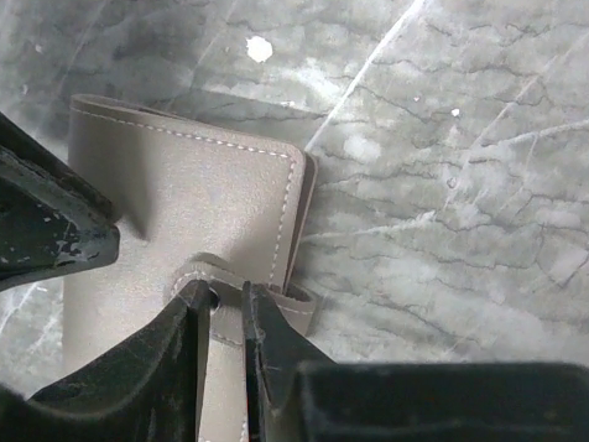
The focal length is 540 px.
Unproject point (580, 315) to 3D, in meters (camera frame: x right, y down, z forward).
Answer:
(0.076, 0.025, 0.149)

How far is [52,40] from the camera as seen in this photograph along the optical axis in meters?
0.166

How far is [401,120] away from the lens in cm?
14.6

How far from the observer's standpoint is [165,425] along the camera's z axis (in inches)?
3.03

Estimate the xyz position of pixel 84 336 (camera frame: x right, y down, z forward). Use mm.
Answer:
(-73, 40, 179)

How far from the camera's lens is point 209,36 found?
15.2 centimetres

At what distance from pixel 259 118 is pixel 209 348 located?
0.235ft

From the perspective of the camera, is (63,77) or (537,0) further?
(63,77)

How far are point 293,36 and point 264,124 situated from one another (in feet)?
0.084

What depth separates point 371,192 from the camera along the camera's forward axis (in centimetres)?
15.4

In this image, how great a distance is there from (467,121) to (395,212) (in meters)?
0.030

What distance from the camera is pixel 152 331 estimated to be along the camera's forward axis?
0.339 feet

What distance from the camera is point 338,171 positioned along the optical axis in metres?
0.155

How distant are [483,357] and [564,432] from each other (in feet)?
0.443

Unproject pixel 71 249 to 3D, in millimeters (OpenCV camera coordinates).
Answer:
(-60, 8, 139)

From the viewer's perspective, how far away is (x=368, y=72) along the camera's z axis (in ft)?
0.474

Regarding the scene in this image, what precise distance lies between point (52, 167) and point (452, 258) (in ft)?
0.366

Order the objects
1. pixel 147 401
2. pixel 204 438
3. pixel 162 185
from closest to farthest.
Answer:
pixel 147 401 < pixel 162 185 < pixel 204 438

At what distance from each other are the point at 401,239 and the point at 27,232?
0.101 metres

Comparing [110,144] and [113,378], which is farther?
[110,144]

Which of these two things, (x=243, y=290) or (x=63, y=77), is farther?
(x=63, y=77)

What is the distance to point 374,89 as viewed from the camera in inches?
5.73

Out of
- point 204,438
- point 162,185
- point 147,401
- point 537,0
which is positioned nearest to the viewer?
point 147,401
